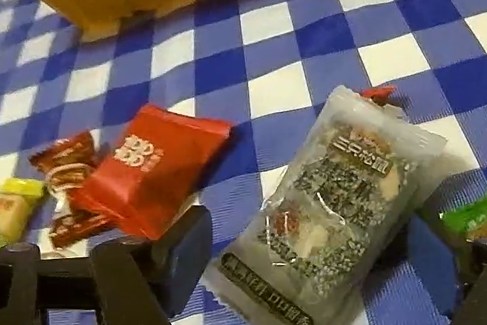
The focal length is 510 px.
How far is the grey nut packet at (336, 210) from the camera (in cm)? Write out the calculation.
Real span ~ 8.0 cm
Edge pixels: (251, 323), (406, 120)
Span in the image = sqrt((406 - 251)**2 + (323 - 120)**2) = 255 px
Depth = focal length * real span / span in the image = 510 * 8.0 / 255 = 16.0 cm
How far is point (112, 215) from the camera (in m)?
0.19
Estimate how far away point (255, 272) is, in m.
0.15
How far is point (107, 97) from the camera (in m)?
0.26
